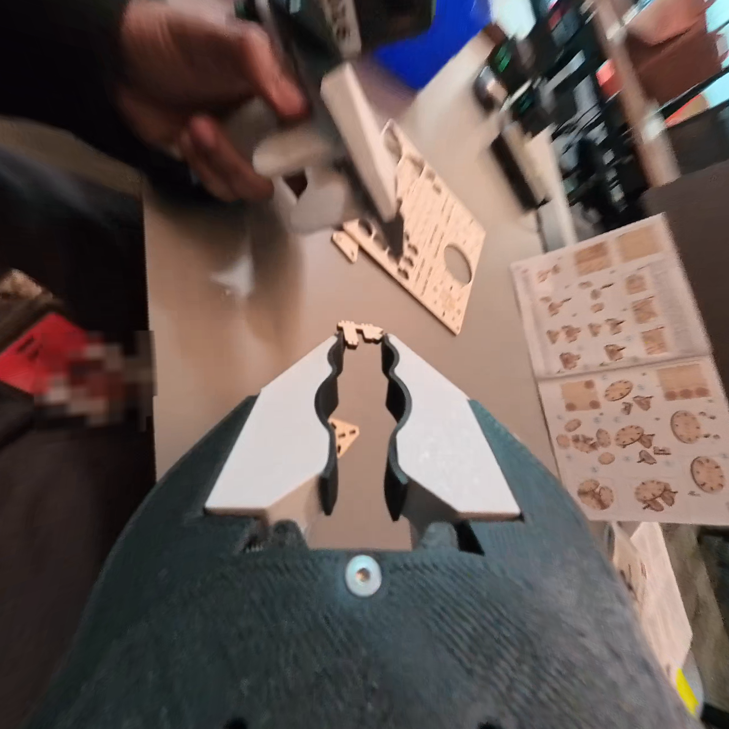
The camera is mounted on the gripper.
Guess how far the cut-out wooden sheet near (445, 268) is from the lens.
Roughly 35.6 cm

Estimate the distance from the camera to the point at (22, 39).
Roughly 14.5 cm

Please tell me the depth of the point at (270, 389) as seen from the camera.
Roughly 9.7 cm

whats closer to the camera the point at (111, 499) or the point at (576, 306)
The point at (111, 499)

